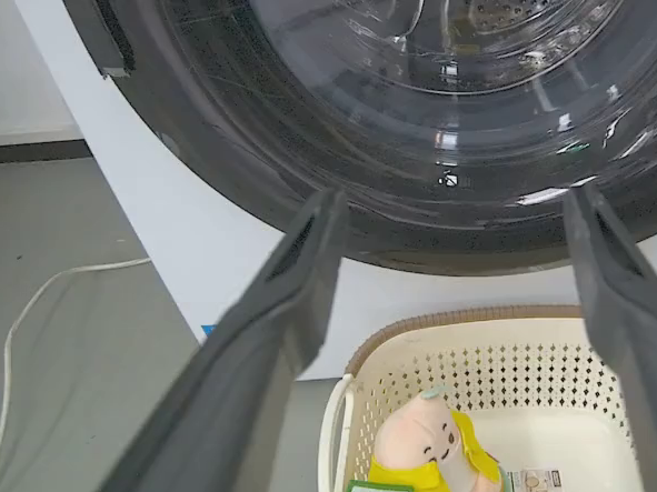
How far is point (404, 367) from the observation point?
1.828ft

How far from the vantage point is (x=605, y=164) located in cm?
36.5

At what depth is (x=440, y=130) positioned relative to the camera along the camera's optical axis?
423 millimetres

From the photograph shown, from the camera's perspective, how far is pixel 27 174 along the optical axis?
1231 mm

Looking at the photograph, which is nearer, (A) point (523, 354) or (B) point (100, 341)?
(A) point (523, 354)

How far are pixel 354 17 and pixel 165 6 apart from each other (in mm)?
121

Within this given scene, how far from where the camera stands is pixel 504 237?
0.415 m

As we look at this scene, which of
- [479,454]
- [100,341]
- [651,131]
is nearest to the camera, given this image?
[651,131]

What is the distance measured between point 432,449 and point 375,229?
0.185 m

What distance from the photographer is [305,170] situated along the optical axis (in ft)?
1.354

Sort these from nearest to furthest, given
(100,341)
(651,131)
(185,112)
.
(651,131), (185,112), (100,341)

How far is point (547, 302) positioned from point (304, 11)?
1.160ft

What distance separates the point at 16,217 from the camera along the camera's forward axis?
3.682ft

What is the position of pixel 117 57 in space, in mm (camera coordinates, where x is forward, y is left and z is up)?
(351, 126, 114)

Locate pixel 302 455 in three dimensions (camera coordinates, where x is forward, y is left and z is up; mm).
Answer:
(636, 25, -224)

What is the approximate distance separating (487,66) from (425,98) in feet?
0.185

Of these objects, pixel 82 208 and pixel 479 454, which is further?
pixel 82 208

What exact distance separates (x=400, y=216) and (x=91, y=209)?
813 mm

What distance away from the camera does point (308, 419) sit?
2.182ft

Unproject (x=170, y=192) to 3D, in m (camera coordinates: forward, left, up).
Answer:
(0.487, 0.127, 0.045)

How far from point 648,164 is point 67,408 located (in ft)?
2.396

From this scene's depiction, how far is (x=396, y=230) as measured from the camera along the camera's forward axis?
16.93 inches
